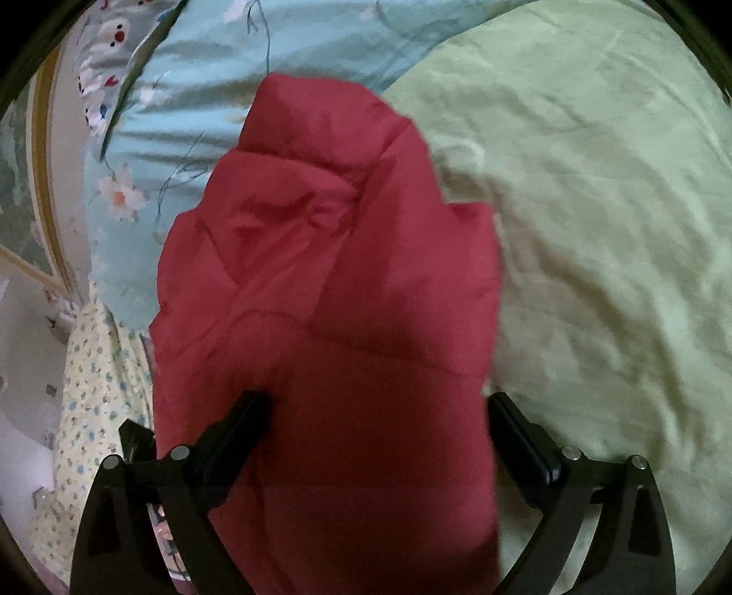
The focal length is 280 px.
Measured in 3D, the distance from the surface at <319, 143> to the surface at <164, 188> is 29.6 centimeters.
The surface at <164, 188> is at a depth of 26.4 centimeters.
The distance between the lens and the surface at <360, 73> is 18.4 centimeters.
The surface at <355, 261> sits 10.3 centimeters from the camera.
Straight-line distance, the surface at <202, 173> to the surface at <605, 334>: 37.7 centimeters.
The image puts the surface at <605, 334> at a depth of 6.9 centimeters.
